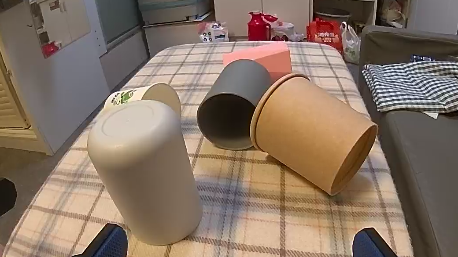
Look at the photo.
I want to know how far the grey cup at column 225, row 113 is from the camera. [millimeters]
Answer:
319 mm
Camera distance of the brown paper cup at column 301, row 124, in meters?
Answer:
0.213 m
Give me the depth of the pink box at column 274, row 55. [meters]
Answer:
0.367 m
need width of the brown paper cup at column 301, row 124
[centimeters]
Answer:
7.3 cm
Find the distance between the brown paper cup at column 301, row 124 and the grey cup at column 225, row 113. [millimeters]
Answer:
127 mm
